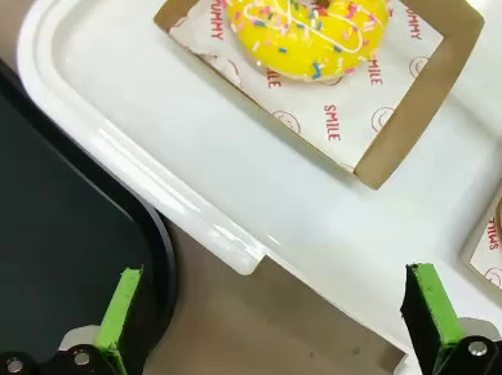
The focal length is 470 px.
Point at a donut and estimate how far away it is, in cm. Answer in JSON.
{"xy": [310, 43], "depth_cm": 23.2}
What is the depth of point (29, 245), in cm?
21.8
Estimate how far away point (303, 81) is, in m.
0.258
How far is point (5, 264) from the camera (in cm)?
21.3
